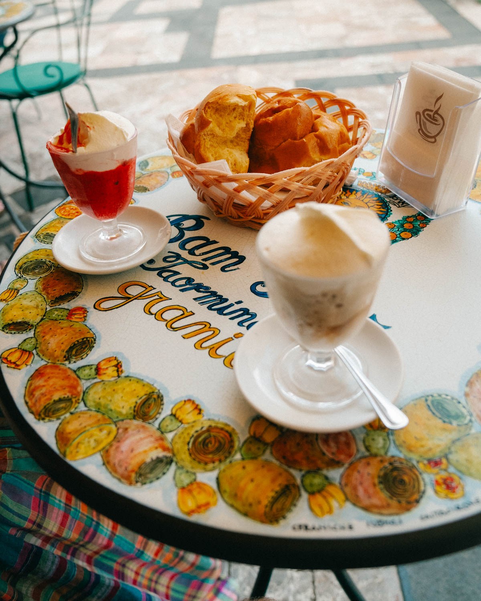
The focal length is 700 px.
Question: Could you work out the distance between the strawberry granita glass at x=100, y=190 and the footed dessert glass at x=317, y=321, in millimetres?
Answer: 267 millimetres

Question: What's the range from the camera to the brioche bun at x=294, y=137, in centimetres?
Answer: 70.7 centimetres

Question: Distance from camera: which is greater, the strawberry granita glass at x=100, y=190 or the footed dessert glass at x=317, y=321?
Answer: the strawberry granita glass

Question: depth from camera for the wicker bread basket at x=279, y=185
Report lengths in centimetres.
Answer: 64.3 centimetres

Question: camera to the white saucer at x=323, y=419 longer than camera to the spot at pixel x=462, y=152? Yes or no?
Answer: no

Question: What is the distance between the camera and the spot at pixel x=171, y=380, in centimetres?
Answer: 55.7 centimetres

